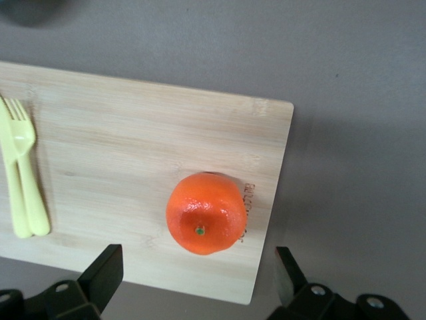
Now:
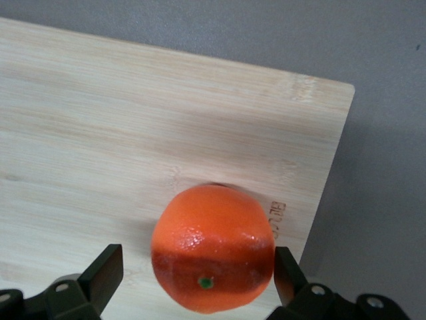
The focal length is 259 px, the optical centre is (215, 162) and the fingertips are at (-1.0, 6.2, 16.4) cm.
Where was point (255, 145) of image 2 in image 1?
[231, 145]
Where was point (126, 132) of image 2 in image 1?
[145, 140]
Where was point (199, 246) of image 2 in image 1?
[193, 209]
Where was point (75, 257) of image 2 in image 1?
[112, 227]
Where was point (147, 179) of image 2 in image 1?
[160, 171]
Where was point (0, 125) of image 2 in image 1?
[62, 139]
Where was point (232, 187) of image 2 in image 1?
[217, 173]
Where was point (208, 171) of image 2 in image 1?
[201, 164]
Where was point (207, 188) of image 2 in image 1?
[199, 175]
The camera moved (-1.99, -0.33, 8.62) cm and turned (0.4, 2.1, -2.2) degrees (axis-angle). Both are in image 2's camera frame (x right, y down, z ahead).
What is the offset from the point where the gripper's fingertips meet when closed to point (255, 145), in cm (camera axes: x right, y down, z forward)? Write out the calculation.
In image 1: (231, 145)
Lens distortion: small
Without the rotation = (231, 145) rotated by (-0.4, -2.1, 2.2) degrees = (222, 147)
Disparity in x = 222 - 255 = -33 px
Pixels from centre = 222 - 215 = 7 px
Depth = (focal length * move right - pixels from centre * move ahead) / disparity = (259 * (-1.99) - 7 * 8.62) / (-33) = (-515.41 - 60.34) / (-33) = -575.75 / (-33) = 17.4 cm
Right of the camera = (x - centre x) * depth / focal length = (255 - 215) * 17.4 / 259 = 2.7 cm
Down from the camera = (y - centre y) * depth / focal length = (145 - 162) * 17.4 / 259 = -1.1 cm
Offset = (right, down, depth) - fingertips = (2.7, -1.1, 17.4) - (-1.0, 6.2, 16.4) = (3.7, -7.3, 1.0) cm
Is that point where the fingertips would close? no
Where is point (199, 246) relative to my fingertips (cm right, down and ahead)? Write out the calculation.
In image 1: (193, 209)
Lens distortion: small
Without the rotation = (193, 209) rotated by (-0.4, -2.1, 2.2) degrees = (182, 210)
Disparity in y = 210 - 246 = -36 px
Pixels from centre = 210 - 162 = 48 px
Depth = (focal length * move down - pixels from centre * move ahead) / disparity = (259 * (-0.33) - 48 * 8.62) / (-36) = (-85.47 - 413.76) / (-36) = -499.23 / (-36) = 13.9 cm
Right of the camera = (x - centre x) * depth / focal length = (199 - 215) * 13.9 / 259 = -0.9 cm
Down from the camera = (y - centre y) * depth / focal length = (246 - 162) * 13.9 / 259 = 4.5 cm
Offset = (right, down, depth) - fingertips = (-0.9, 4.5, 13.9) - (-1.0, 6.2, 16.4) = (0.1, -1.7, -2.5) cm
Is that point where the fingertips would close? no
